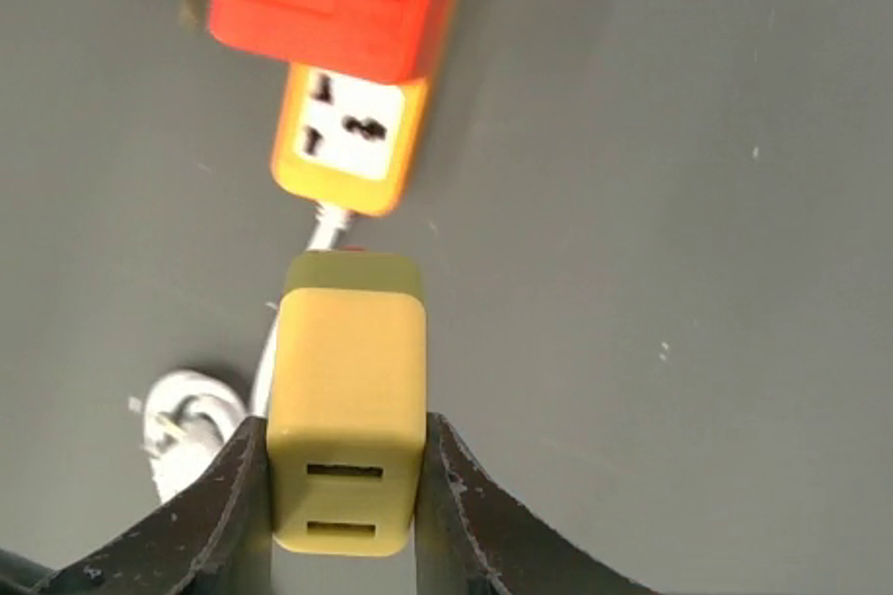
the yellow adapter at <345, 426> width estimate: 0.026m
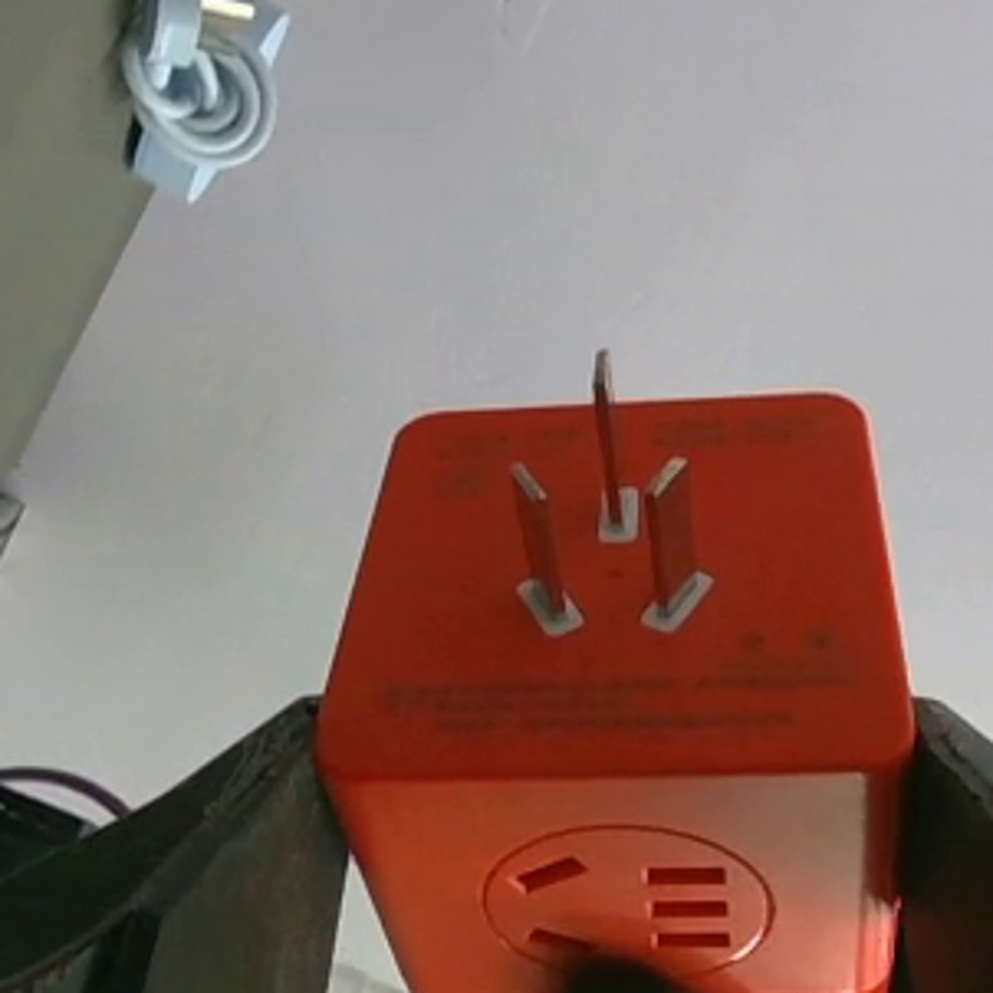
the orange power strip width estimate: 0.057m
